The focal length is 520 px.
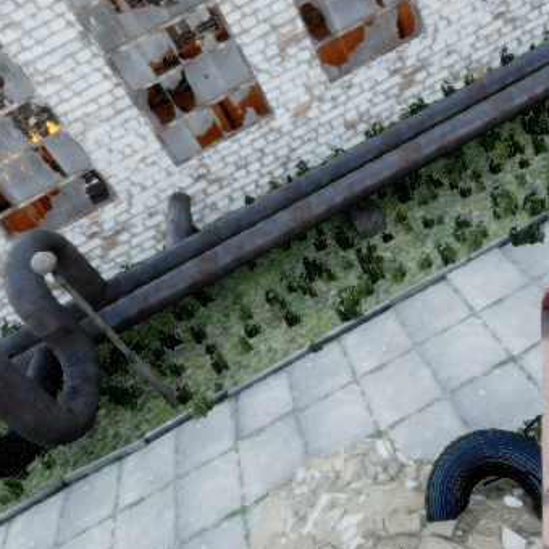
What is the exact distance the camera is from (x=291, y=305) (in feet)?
32.2

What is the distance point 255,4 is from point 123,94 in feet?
12.4

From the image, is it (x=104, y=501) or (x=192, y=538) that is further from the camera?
(x=104, y=501)

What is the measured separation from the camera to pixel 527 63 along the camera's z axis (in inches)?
390

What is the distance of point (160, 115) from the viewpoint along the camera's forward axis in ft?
52.4

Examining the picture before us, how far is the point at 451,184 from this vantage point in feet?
32.5

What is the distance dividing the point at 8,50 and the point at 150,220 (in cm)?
496

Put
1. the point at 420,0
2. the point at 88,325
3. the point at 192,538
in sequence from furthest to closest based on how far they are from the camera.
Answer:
the point at 420,0, the point at 88,325, the point at 192,538

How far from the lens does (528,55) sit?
32.7 ft

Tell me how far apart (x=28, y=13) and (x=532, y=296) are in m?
11.5

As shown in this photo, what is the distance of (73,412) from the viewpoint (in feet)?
26.8

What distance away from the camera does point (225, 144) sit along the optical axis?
523 inches

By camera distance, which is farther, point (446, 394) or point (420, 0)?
point (420, 0)

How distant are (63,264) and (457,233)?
753 cm

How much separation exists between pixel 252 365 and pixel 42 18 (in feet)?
28.6

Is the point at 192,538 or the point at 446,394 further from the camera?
the point at 192,538

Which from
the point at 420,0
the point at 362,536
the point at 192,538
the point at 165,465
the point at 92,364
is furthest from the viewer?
the point at 420,0

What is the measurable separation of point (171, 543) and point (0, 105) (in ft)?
93.1

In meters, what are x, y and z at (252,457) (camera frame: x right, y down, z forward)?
(-0.26, 2.52, 7.60)

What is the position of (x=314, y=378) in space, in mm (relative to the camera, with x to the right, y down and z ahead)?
(652, 1571, 8167)

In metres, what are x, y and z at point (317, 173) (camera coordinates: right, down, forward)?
(0.92, -2.13, 10.56)

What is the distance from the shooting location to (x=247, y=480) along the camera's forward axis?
7.39 m

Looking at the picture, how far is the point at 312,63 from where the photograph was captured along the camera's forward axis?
12507 mm
